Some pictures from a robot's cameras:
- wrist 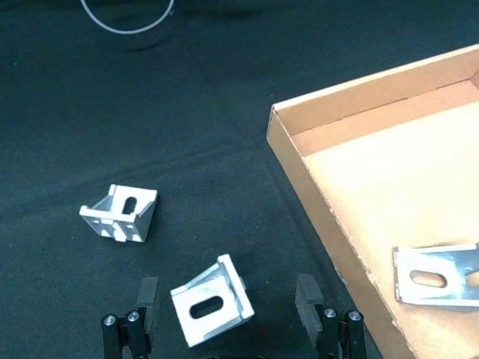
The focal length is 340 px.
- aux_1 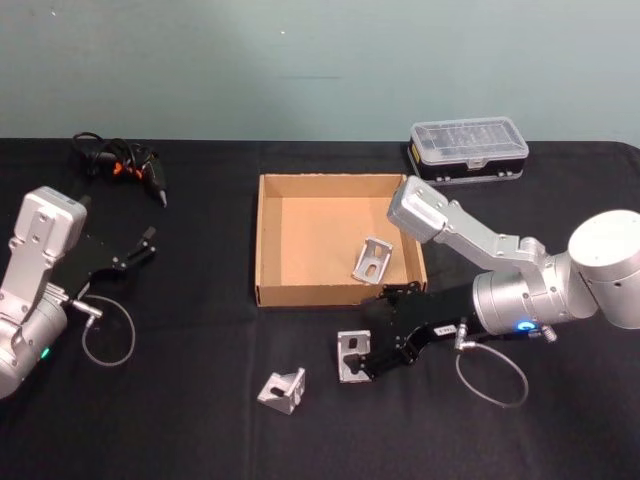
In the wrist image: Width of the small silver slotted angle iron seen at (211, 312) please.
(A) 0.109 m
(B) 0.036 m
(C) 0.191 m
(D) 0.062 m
B
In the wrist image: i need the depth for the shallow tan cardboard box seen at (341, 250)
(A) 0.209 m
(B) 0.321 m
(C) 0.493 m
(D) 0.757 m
A
